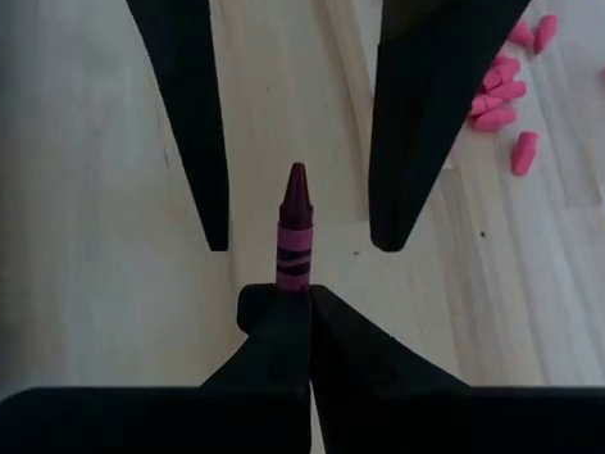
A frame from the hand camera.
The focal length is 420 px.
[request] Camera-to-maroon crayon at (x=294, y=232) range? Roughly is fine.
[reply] The depth is 4 inches.
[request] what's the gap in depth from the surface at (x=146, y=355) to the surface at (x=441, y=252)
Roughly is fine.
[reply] That's about 2 inches.
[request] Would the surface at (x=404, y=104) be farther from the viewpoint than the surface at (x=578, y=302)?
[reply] No.
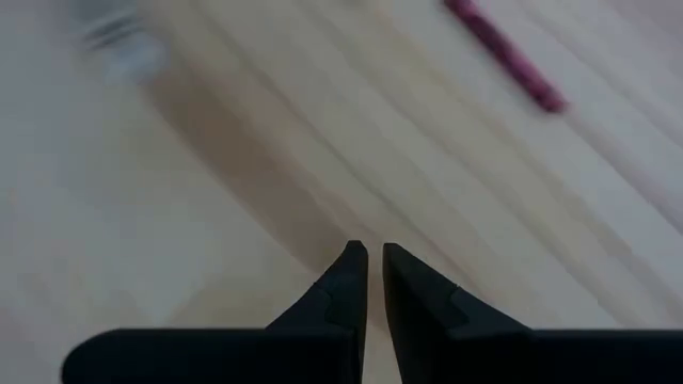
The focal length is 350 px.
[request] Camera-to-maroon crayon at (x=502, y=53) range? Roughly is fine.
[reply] The depth is 7 inches.
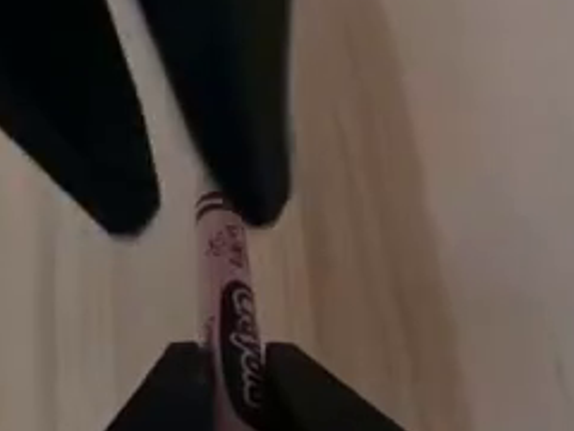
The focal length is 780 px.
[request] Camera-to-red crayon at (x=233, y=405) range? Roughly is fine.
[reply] The depth is 4 inches.
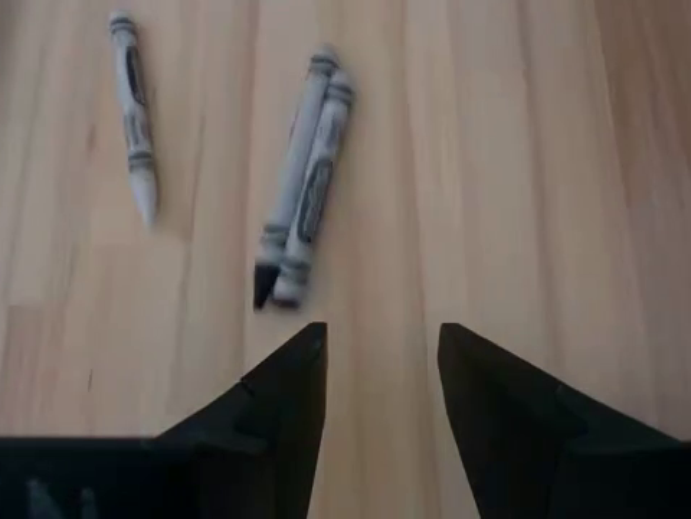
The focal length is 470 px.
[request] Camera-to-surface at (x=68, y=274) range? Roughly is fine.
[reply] The depth is 7 inches.
